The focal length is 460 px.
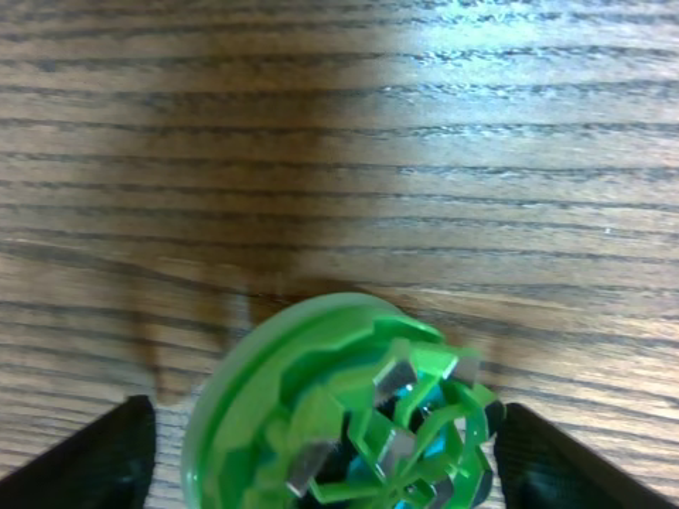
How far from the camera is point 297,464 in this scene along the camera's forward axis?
2.91 inches

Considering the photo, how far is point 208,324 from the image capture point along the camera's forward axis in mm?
95

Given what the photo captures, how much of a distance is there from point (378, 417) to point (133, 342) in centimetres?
5.4

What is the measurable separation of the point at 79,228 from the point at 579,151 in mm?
95

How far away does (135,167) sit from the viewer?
0.08 metres

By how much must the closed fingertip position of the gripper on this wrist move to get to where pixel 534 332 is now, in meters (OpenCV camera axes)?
(0.044, -0.018, 0.002)

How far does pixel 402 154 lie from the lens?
0.08 metres

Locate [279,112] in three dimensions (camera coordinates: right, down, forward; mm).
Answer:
(-11, -25, 82)

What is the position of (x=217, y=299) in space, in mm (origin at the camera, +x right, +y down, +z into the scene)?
(-25, 9, 93)

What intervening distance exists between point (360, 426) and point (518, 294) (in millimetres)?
43

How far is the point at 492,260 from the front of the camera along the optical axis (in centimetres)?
9.1

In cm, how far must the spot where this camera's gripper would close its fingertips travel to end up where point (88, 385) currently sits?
5.3

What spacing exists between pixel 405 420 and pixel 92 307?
0.218ft

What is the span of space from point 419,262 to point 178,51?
0.06m

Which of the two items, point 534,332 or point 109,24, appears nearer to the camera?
point 109,24

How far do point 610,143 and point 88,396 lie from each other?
0.12m

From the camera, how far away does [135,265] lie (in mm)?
90

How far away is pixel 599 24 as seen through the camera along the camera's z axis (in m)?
0.08

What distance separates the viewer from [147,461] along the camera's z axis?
0.09 m

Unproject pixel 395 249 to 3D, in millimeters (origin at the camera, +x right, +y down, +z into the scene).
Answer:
(11, -1, 90)

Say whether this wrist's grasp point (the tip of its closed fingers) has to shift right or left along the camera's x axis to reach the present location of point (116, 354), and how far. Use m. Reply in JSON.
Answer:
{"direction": "left", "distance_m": 0.045}

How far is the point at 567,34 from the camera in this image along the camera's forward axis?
7.8 centimetres
